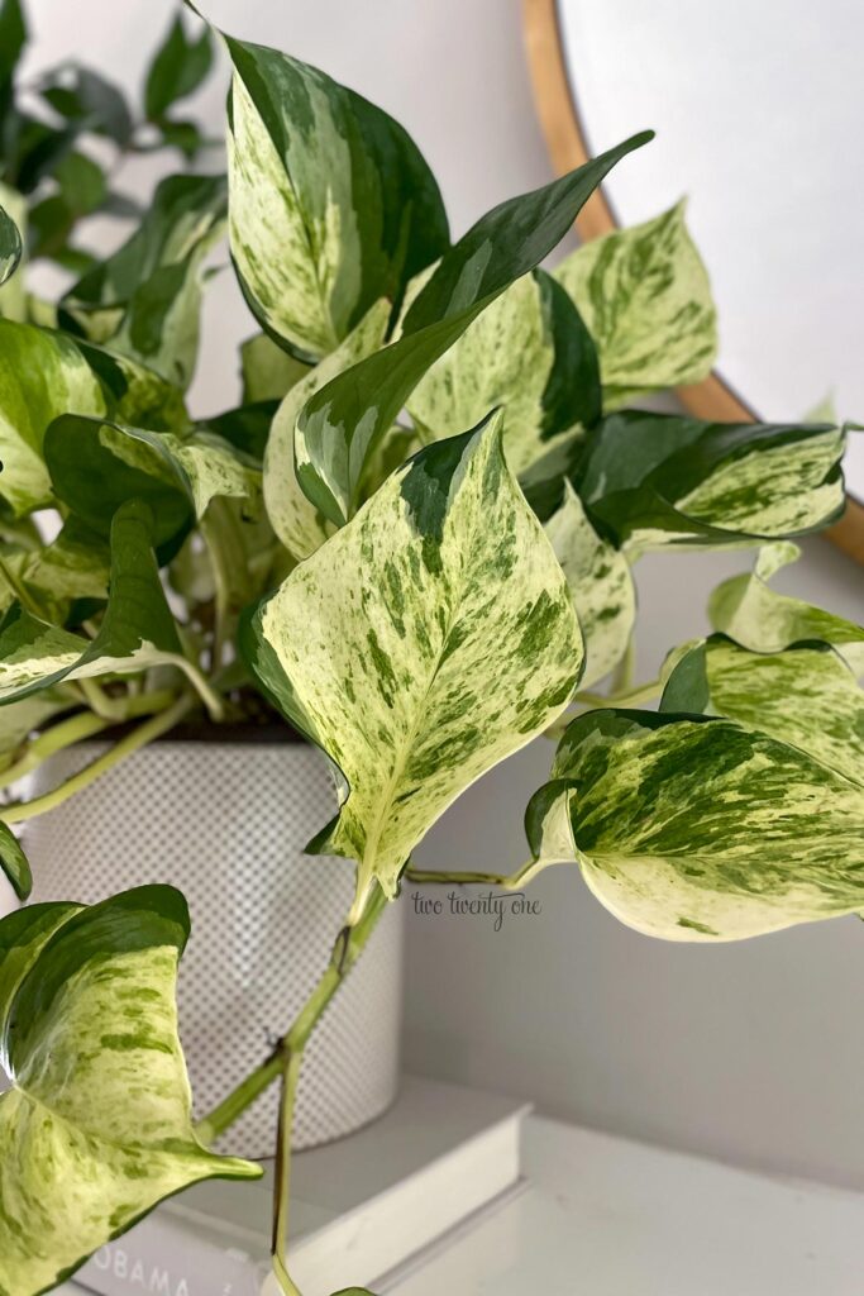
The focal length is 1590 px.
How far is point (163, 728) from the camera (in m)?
0.544
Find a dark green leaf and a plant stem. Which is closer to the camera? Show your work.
Dark green leaf: at (433, 330), depth ≈ 35.0 cm
Plant stem: at (300, 1027), depth ≈ 44.4 cm
Depths: 35.0 < 44.4
Closer: dark green leaf
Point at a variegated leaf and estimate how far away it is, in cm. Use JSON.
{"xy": [420, 644], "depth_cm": 35.4}
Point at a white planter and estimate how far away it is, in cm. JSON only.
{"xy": [238, 918], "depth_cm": 54.0}
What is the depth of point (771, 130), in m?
0.632
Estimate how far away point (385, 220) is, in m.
0.467
